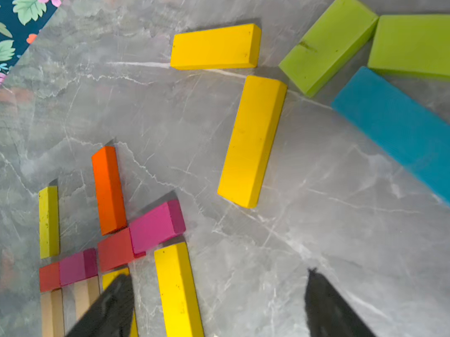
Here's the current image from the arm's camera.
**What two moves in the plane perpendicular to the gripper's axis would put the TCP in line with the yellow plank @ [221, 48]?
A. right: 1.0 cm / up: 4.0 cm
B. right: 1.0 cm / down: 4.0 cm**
A. right: 1.0 cm / up: 4.0 cm

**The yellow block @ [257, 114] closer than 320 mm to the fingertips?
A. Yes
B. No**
A. Yes

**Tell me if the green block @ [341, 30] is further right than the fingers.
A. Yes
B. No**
A. Yes

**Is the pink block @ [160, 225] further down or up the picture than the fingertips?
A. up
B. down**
A. up

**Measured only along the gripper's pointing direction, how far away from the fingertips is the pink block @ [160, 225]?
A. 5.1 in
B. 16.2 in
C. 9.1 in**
A. 5.1 in

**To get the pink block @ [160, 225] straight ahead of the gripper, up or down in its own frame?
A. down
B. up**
A. down

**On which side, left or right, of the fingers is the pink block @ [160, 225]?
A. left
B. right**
A. left

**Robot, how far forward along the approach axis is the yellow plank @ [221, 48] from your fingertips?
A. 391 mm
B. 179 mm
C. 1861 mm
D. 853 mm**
B. 179 mm

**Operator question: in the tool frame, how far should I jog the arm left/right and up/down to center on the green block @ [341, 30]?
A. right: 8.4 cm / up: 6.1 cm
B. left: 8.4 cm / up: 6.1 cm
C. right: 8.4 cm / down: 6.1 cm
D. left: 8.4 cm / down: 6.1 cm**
A. right: 8.4 cm / up: 6.1 cm

